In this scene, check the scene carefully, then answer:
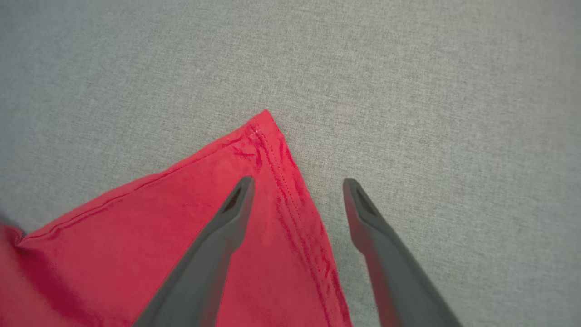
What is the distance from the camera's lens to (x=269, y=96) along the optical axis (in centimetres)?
17.0

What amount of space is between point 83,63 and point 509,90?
35.6 cm

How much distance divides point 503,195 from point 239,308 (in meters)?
0.19

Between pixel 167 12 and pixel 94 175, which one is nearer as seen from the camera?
pixel 94 175

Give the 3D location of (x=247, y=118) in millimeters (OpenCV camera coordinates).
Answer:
(-32, -33, 168)

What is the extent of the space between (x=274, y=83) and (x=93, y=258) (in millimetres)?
188

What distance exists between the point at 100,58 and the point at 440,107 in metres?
0.29

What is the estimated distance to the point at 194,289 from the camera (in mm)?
57

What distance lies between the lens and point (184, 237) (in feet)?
0.51

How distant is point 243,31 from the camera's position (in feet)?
0.61

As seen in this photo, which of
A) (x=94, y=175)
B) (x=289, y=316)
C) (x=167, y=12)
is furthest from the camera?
(x=167, y=12)

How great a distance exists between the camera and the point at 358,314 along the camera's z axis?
0.469ft

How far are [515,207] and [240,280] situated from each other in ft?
0.63

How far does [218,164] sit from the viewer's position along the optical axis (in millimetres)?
158

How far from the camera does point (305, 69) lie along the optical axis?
174 mm

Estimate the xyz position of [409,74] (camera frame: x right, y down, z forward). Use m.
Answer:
(0.091, -0.067, 0.168)

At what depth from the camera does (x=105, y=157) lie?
17.3cm

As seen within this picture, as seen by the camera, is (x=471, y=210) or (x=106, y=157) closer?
(x=471, y=210)

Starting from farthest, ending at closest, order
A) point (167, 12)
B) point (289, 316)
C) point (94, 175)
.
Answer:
point (167, 12)
point (94, 175)
point (289, 316)

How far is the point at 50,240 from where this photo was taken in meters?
0.17

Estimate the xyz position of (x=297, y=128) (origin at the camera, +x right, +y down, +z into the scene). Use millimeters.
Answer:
(5, -25, 164)

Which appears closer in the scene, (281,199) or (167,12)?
(281,199)

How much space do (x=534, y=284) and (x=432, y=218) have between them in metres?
0.08
